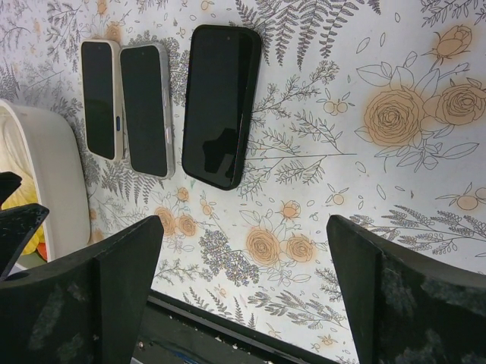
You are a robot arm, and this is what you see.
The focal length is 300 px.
**Check the length of the darker phone near (225, 54).
a. 6.0 inches
b. 3.4 inches
c. 10.4 inches
d. 18.0 inches**
a. 6.0 inches

**What's the distance to the darker phone near (225, 54) from the camera position?
a. 4.8 inches
b. 10.6 inches**
b. 10.6 inches

